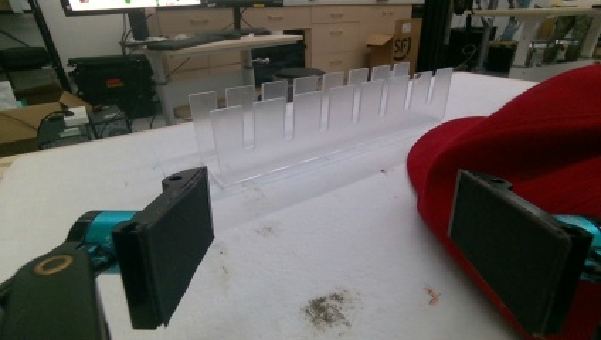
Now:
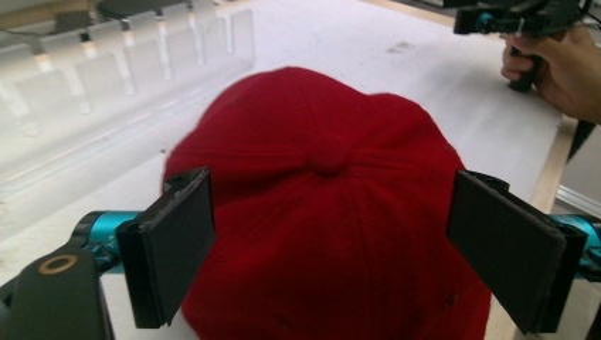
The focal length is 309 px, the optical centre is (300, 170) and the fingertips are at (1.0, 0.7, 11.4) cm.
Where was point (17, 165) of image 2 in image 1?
[268, 164]
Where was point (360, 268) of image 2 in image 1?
out of view
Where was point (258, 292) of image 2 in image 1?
out of view
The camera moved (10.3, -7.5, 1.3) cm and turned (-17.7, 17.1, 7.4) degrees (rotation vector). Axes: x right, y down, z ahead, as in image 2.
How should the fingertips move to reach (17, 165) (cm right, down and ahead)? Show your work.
In image 1: (268, 164)
Lens distortion: small
Corrected for the turn = (268, 164) rotated by (17.7, -17.1, -7.4) degrees = (156, 71)
Parallax in x = 156 - 17 = 139 px
Pixels from centre = 156 - 300 = -144 px
Depth = (focal length × move right - pixels from centre × move ahead) / parallax = (309 × 10.3 - (-144) × 1.3) / 139 = (3182.7 - (-187.2)) / 139 = 3369.9 / 139 = 24.2 cm
Right of the camera ≈ -22.4 cm
Down from the camera ≈ -0.4 cm
Offset = (right, down, depth) - fingertips = (-22.4, -0.4, 24.2) - (1.0, 0.7, 11.4) = (-23.4, -1.1, 12.8) cm
Would the fingertips close on that exact spot? no
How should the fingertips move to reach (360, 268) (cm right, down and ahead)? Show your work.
In image 1: out of view, so can't triangulate
Depth ≈ 11.2 cm
Right of the camera = (x - centre x) × depth / focal length = (360 - 300) × 11.2 / 309 = 2.2 cm
Down from the camera = (y - centre y) × depth / focal length = (268 - 170) × 11.2 / 309 = 3.6 cm
Offset = (right, down, depth) - fingertips = (2.2, 3.6, 11.2) - (1.0, 0.7, 11.4) = (1.2, 2.9, -0.2) cm
Would the fingertips close on that exact spot? no
